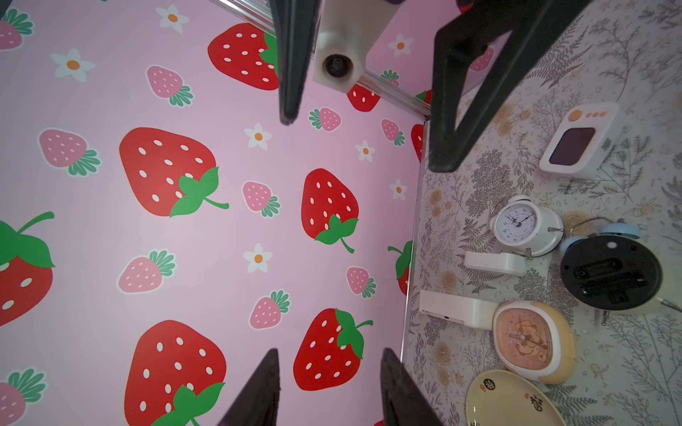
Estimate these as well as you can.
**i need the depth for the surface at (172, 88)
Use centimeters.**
approx. 50.6 cm

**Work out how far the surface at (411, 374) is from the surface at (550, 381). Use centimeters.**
approx. 31.5 cm

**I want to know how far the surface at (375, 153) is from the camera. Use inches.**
approx. 27.1 in

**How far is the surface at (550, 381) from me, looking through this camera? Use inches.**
approx. 13.0 in

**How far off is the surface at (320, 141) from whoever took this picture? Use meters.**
approx. 0.628 m

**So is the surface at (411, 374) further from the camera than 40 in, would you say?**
nope

